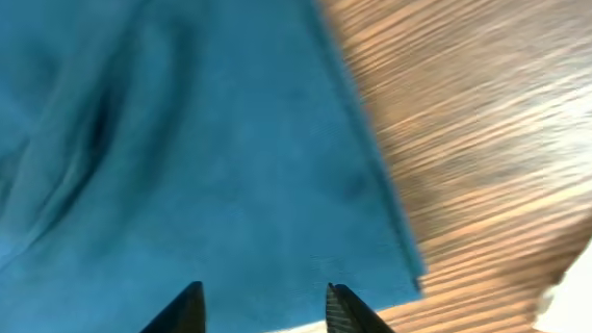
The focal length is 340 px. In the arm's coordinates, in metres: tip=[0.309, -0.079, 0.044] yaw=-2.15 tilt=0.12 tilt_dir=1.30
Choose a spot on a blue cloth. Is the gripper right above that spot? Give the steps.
Blue cloth: pixel (162, 158)
Spot straight below the gripper: (289, 197)
Gap right in the image ≈ -0.056 m
Gap up in the image ≈ 0.014 m
Image right, in the arm's axes = (cos(yaw), sin(yaw)) = (cos(-2.15), sin(-2.15)) = (-0.547, -0.837)
Image up, in the arm's axes = (-sin(yaw), cos(yaw)) = (0.837, -0.547)
Move = gap right · image right + gap up · image up = -0.056 · (-0.547, -0.837) + 0.014 · (0.837, -0.547) = (0.042, 0.039) m
Target = tip + move = (0.309, -0.079) + (0.042, 0.039) = (0.351, -0.040) m
Distance to move = √(0.042² + 0.039²) = 0.057 m
Lined up (within 0.02 m)? 0.057 ≥ 0.02, so no
